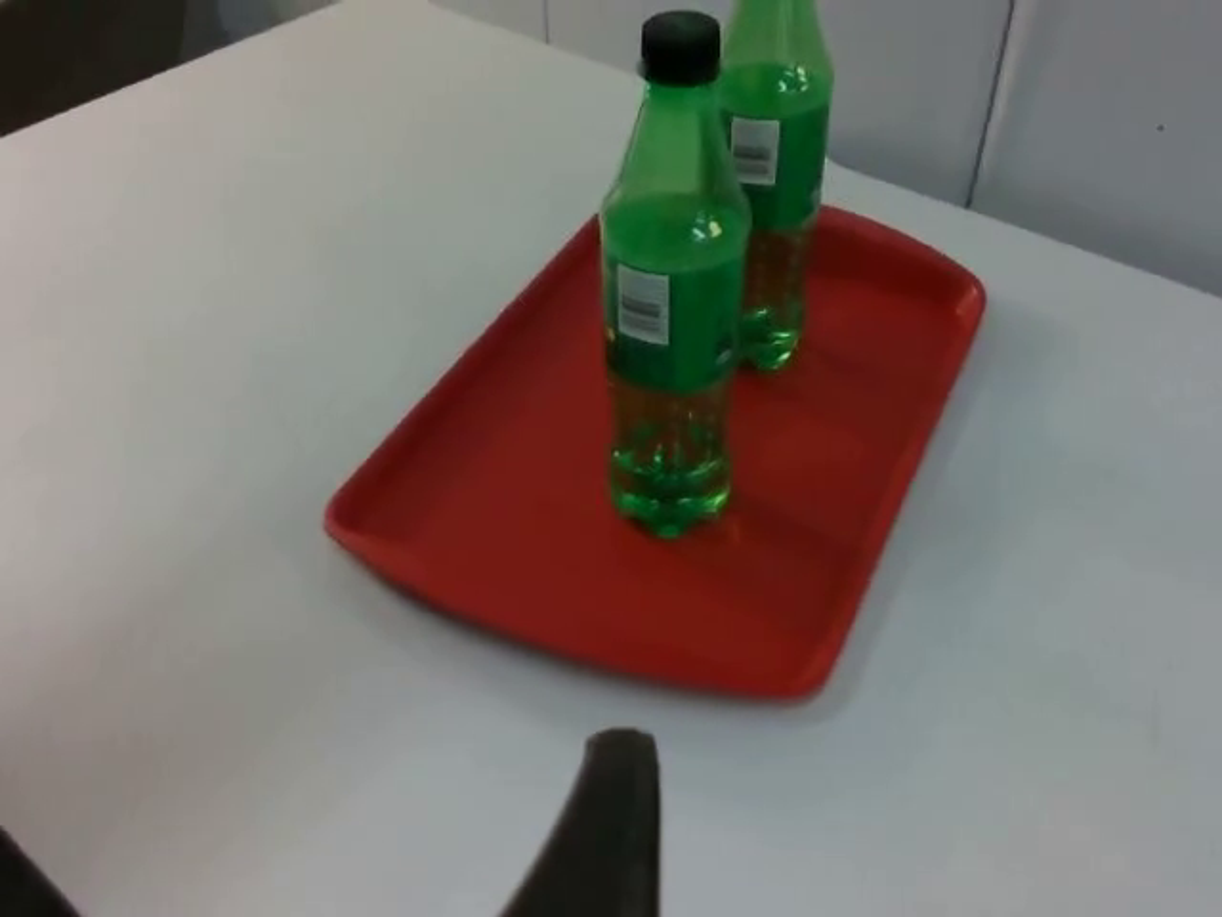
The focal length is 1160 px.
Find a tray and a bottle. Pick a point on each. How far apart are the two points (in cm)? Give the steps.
Tray: at (482, 511), depth ≈ 58.2 cm
Bottle: at (676, 214), depth ≈ 45.9 cm
Gap across the image ≈ 14.9 cm
Depth gap = 58.2 − 45.9 = 12.3 cm
Total distance = √(gap across the image² + depth gap²) = √(14.9² + 12.3²) = 19.3 cm
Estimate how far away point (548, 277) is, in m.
0.72
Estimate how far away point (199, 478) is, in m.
0.60
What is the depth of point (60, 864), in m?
0.45
